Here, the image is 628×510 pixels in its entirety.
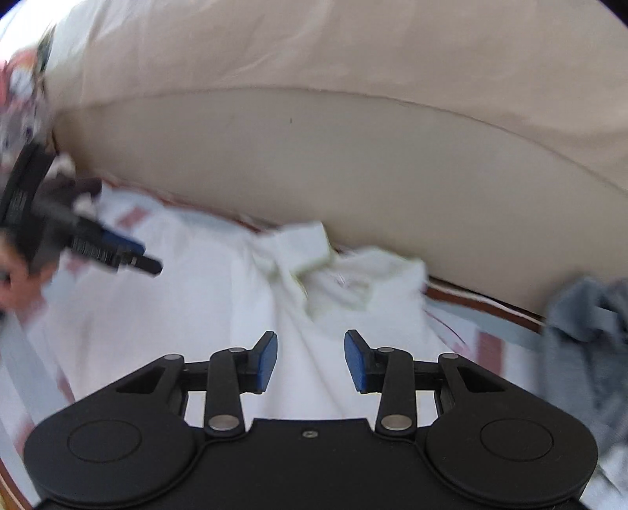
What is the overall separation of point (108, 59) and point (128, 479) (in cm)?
69.3

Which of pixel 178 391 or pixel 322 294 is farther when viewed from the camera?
pixel 322 294

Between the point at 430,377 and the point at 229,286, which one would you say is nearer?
the point at 430,377

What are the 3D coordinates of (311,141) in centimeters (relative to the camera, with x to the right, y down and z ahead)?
(0.4, -16.3, 34.5)

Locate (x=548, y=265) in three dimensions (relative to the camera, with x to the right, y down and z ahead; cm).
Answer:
(31.3, -0.6, 28.4)

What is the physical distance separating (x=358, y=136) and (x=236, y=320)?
0.25 metres

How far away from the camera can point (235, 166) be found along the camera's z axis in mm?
427

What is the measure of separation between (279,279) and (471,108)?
295 millimetres

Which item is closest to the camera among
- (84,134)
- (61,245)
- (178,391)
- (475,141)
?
(178,391)

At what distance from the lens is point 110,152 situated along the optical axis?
0.55 m

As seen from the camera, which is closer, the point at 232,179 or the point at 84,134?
the point at 232,179

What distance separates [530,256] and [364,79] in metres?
0.29

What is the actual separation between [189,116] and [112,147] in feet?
1.03

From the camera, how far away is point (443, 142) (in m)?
0.27

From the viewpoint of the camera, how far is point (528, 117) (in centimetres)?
19.6

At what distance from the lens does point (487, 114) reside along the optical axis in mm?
221

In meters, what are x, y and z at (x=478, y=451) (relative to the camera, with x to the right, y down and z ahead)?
(0.034, 0.036, 0.042)

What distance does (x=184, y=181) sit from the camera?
0.50 metres

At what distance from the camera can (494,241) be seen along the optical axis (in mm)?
309

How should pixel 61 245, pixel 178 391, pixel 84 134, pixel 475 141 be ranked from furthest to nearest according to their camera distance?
pixel 84 134, pixel 475 141, pixel 61 245, pixel 178 391

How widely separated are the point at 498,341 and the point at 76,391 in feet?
1.77

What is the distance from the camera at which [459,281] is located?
1.226 feet

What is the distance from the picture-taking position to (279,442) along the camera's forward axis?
0.168ft
